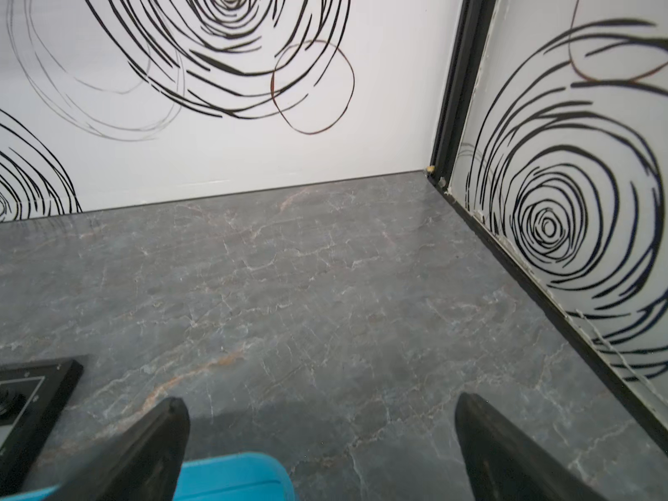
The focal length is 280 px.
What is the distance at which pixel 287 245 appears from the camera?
343 millimetres

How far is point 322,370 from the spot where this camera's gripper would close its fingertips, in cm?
13.8

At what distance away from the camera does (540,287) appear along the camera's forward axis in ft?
1.119

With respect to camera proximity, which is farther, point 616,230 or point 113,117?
point 113,117

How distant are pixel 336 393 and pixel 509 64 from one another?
401mm

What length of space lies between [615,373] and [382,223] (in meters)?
0.260

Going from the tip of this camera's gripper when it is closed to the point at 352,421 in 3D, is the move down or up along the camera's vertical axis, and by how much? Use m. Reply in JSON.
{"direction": "down", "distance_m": 0.063}

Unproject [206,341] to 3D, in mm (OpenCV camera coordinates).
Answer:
(-116, 77, 247)

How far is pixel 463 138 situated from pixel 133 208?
0.527 meters

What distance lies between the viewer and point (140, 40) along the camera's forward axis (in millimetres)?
346

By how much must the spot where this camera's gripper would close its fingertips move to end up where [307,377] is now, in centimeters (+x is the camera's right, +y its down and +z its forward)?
(-1.6, 4.5, 12.9)

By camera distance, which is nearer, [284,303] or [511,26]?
[284,303]

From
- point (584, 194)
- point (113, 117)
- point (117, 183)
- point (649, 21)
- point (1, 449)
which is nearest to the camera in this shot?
point (1, 449)

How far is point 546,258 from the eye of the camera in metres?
0.332

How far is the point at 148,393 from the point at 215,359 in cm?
5.3

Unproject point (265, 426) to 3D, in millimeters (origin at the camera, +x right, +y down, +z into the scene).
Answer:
(-49, 117, 198)

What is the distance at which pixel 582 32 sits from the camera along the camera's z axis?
0.265 m

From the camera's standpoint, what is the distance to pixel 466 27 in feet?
1.247

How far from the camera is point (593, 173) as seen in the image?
26.9cm

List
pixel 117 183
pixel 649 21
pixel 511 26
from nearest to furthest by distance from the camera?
pixel 649 21
pixel 511 26
pixel 117 183

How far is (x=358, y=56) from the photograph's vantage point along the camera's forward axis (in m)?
0.395

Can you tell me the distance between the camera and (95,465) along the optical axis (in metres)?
0.062

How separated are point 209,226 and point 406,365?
29.7 centimetres

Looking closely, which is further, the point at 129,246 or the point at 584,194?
the point at 129,246

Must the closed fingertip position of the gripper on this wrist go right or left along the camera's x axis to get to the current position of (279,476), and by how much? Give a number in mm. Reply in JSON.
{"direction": "left", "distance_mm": 20}

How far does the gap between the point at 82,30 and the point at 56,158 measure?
0.184 m

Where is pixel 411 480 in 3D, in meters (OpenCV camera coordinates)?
(0.047, 0.132, 0.175)
